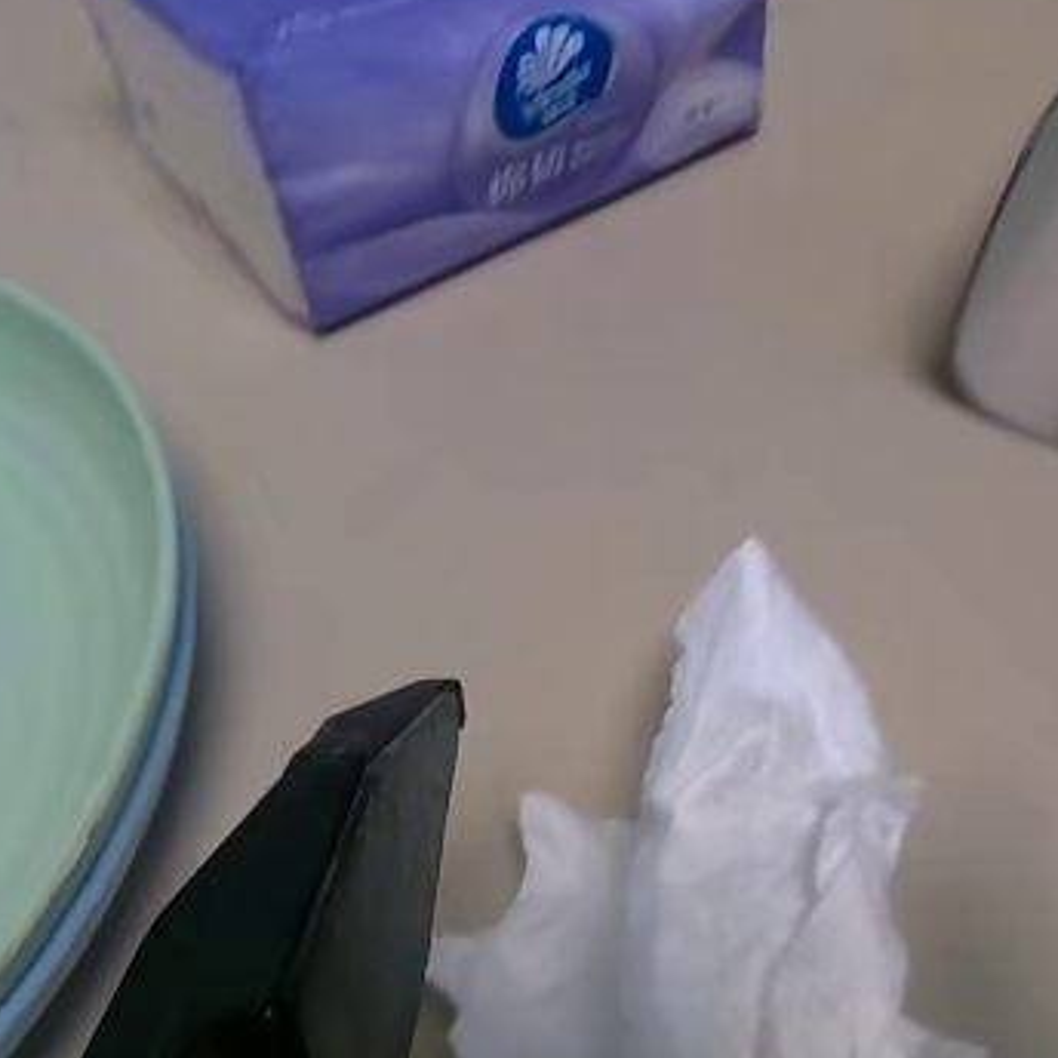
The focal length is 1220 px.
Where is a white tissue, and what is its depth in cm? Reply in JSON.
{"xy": [684, 991], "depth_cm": 13.4}
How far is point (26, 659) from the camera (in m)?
0.189
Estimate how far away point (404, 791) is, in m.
0.101
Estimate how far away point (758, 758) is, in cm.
15.8
